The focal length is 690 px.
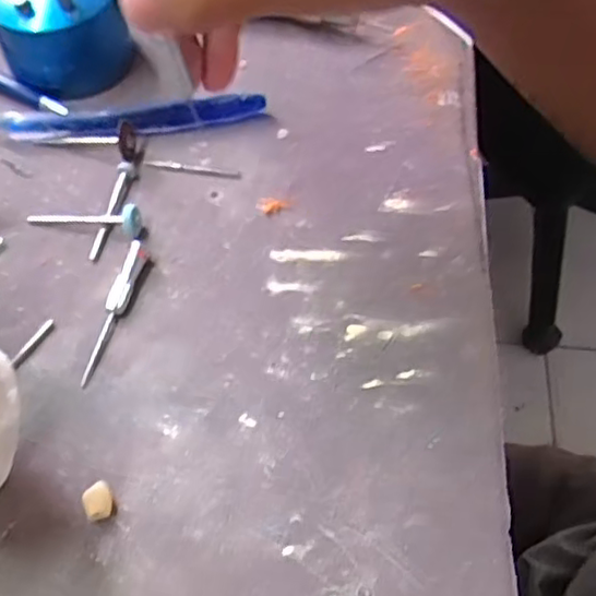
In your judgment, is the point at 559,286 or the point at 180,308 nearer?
the point at 180,308

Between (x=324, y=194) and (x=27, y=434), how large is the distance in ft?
0.504

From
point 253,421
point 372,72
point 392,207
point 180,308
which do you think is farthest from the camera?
point 372,72

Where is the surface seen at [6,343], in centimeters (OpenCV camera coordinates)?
(-10.9, 1.7, 25.6)

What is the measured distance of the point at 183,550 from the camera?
218mm

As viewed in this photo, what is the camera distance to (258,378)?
252mm

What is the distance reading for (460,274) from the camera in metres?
0.280

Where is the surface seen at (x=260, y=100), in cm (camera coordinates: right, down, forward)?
(-1.7, -8.8, 31.8)

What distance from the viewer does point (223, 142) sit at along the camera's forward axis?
31.1 centimetres

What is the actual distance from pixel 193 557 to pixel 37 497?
57mm

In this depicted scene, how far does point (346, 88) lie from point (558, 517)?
12.36 inches

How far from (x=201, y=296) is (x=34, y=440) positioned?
0.268 ft

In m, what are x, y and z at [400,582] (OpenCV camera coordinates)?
(0.033, 0.091, 0.216)

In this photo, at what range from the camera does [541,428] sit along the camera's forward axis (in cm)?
113.9

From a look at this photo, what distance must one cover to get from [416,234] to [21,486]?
18.0cm

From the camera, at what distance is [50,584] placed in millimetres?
211

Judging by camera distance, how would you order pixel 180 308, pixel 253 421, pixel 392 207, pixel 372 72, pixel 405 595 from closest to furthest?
pixel 405 595 < pixel 253 421 < pixel 180 308 < pixel 392 207 < pixel 372 72

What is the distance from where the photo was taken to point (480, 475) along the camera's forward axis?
9.31 inches

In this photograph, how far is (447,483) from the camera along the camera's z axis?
9.24 inches

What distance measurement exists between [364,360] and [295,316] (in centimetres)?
3.2

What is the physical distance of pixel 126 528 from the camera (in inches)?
8.70

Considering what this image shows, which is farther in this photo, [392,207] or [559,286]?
[559,286]
